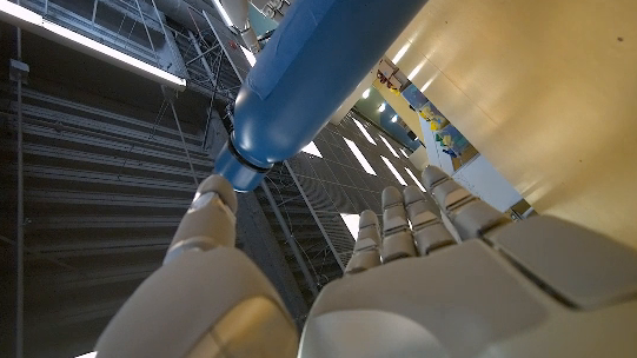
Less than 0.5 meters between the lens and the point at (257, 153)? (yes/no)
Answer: yes
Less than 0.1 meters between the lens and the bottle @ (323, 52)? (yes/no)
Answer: no
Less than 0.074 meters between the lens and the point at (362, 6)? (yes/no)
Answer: no
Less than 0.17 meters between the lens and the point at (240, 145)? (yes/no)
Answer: no
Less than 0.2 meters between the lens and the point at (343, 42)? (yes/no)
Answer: yes
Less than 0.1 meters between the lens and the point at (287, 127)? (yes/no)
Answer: no
